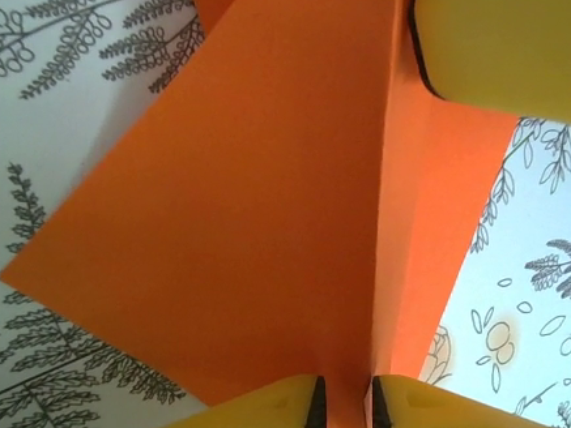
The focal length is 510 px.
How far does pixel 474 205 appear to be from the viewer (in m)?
0.121

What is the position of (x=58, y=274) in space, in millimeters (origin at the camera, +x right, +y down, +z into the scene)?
(-36, 10, 86)

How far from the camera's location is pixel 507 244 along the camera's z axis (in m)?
0.130

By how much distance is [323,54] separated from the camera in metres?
0.080

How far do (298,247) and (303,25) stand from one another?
1.49 inches

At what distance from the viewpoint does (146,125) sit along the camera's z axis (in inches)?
3.35

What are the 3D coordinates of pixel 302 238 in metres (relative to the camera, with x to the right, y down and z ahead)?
(0.003, 0.004, 0.092)

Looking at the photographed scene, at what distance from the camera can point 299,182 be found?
88 mm

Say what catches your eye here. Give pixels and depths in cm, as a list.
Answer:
- paper plane (256, 197): 8.9 cm

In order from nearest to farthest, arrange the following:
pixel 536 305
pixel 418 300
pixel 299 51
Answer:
1. pixel 299 51
2. pixel 418 300
3. pixel 536 305

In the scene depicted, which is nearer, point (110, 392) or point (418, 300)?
point (110, 392)

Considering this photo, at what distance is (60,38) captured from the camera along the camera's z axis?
8.3cm

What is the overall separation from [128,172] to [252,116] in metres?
0.022

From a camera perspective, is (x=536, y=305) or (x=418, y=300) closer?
(x=418, y=300)

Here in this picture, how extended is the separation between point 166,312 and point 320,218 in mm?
32

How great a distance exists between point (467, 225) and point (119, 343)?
8.1 centimetres

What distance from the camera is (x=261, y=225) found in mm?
91

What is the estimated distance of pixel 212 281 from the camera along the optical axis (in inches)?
3.66
